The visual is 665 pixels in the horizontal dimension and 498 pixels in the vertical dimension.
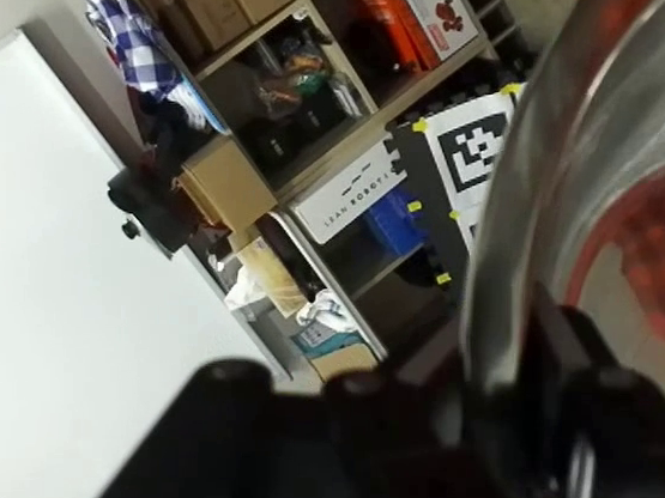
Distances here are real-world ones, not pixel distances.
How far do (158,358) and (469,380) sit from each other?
282.6 centimetres

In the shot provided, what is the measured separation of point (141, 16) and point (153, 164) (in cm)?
41.6

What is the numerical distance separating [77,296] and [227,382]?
8.994ft

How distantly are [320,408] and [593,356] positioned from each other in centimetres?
4.8

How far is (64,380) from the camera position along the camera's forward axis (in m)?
2.804

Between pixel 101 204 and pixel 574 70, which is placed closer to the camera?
pixel 574 70

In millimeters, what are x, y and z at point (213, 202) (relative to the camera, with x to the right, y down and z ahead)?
(-317, -124, 2347)

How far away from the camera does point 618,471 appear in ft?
0.369

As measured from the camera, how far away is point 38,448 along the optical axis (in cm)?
284.2

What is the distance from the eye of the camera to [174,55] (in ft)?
7.499

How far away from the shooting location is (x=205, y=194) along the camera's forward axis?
233.5 cm

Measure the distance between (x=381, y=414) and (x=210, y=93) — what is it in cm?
241.9

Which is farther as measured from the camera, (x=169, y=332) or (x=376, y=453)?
(x=169, y=332)

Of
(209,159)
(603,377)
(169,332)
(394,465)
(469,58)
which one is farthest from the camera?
(169,332)

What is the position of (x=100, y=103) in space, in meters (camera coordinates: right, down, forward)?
(-0.701, -0.439, 2.647)

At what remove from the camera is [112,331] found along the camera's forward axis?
2808mm

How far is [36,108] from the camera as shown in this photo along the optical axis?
2.578 meters

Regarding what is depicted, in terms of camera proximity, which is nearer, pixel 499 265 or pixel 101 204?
pixel 499 265

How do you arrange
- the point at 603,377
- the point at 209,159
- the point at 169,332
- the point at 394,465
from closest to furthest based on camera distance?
the point at 394,465 → the point at 603,377 → the point at 209,159 → the point at 169,332

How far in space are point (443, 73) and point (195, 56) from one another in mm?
703

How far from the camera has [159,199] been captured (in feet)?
7.913

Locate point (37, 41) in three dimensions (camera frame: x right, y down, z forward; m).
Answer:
(-0.855, -0.604, 2.548)

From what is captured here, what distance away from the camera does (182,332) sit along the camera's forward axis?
2.873m
